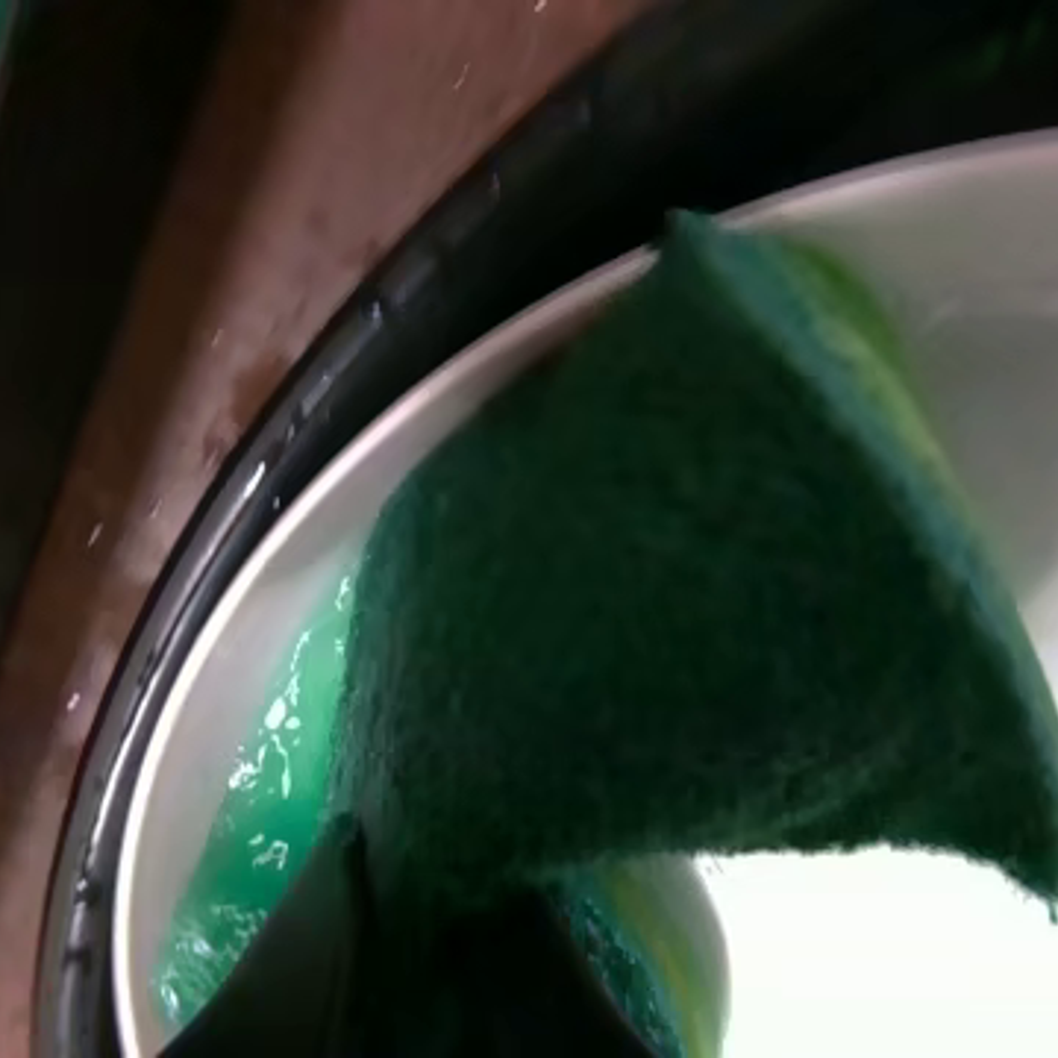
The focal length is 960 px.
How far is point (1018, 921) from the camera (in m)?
0.11
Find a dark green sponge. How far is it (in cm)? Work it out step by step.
Position in the image: (662, 527)
Edges: (364, 560), (984, 557)
Span in pixels = sqrt((984 - 364)^2 + (560 - 557)^2) = 620 px
Actual span ≈ 6.2 cm
Distance from the camera = focal length * actual span / span in pixels = 960 * 6.2 / 620 = 9.6 cm
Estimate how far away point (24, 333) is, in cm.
11.3
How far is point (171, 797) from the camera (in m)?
0.11
